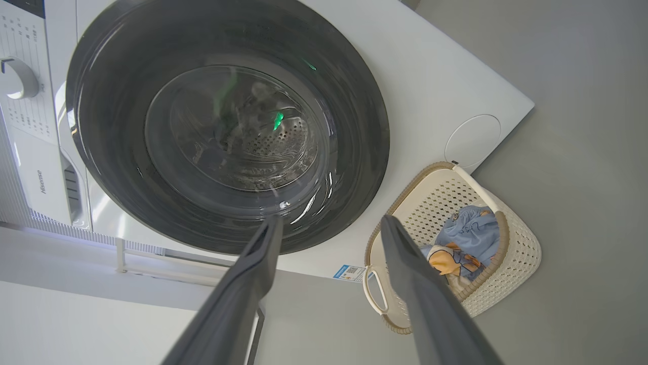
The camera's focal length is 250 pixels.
| the spot at 160,42 distance from lens | 279 millimeters |
| the spot at 183,44 camera depth | 286 millimeters |
| the spot at 552,118 observed depth | 405 millimeters |
| the spot at 506,209 distance to camera | 339 millimeters |
| depth at the spot at 433,92 | 383 millimeters |
| the spot at 278,352 camera depth | 1143 millimeters |
| est. distance the spot at 278,352 to the spot at 506,209 | 1190 millimeters |
| measured depth of the spot at 573,231 | 336 millimeters |
